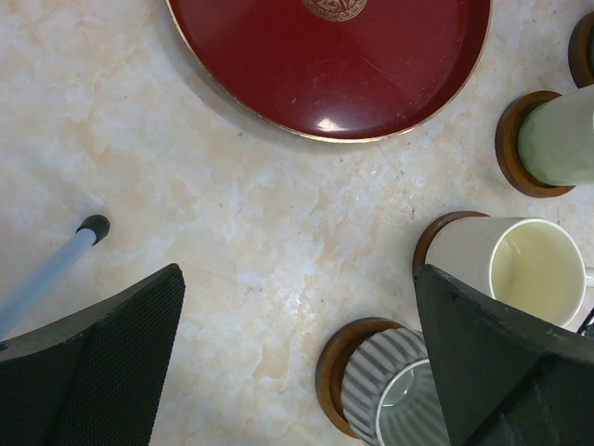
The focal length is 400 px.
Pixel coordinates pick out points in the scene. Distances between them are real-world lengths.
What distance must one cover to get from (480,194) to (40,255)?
0.40 m

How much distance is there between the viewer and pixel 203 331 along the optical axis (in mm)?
341

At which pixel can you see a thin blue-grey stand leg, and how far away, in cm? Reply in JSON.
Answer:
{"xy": [38, 279], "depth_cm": 22.7}

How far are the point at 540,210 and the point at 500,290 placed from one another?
101 mm

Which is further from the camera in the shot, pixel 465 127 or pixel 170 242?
pixel 465 127

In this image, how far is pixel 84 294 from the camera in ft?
1.05

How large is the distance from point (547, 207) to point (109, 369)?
1.481 feet

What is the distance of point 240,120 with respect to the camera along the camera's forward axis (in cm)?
34.9

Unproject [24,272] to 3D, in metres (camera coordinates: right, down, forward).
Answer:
(-0.213, 0.039, 0.311)

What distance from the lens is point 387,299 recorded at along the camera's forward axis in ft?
1.24

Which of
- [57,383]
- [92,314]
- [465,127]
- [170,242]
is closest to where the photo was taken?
[57,383]

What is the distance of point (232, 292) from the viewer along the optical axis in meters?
0.35

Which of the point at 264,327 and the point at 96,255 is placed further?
the point at 264,327

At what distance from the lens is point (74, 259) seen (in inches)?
10.50

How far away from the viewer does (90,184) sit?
1.057 ft

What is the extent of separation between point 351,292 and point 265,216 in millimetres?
105

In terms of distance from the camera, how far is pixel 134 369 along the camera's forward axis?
0.338 feet

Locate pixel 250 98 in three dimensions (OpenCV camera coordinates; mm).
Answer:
(-40, -107, 345)
